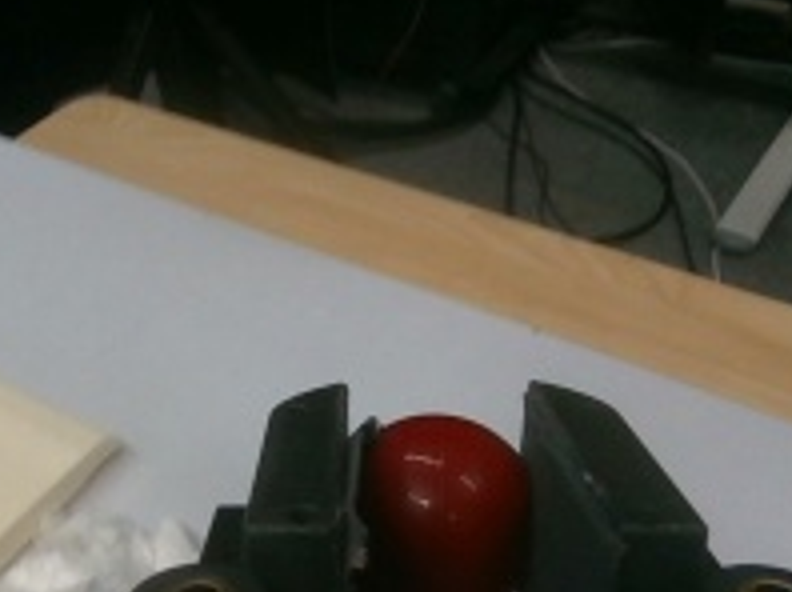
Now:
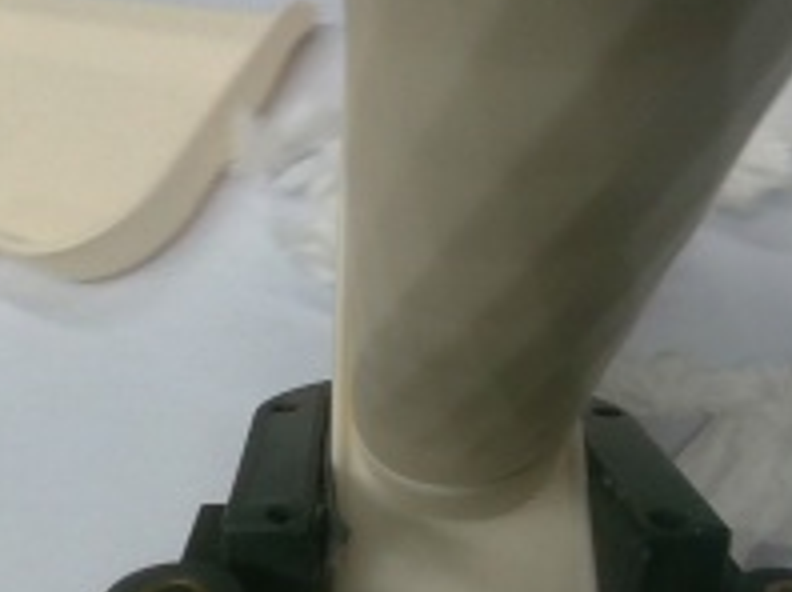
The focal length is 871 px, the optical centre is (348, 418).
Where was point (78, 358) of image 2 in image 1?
out of view
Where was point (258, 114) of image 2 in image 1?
[62, 508]
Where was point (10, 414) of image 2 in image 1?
out of view
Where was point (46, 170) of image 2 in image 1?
out of view
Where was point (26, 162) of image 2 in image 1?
out of view
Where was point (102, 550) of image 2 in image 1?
out of view
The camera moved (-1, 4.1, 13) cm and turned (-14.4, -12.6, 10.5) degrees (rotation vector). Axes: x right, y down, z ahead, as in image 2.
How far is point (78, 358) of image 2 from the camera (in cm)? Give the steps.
Match in image 1: out of view, so can't triangulate
Depth ≈ 22.7 cm
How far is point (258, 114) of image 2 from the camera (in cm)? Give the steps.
Match in image 1: (62, 508)
Lens distortion: small
Corrected for the turn = (62, 508) rotated by (14.4, 12.6, -10.5) degrees = (263, 321)
Parallax in y = 321 − 114 = 207 px
Pixels from centre = 321 − 418 = -97 px
Depth = (focal length × move down − pixels from centre × move ahead) ÷ parallax = (871 × 4.1 − (-97) × 13) ÷ 207 = (3571.1 − (-1261)) ÷ 207 = 4832.1 ÷ 207 = 23.3 cm
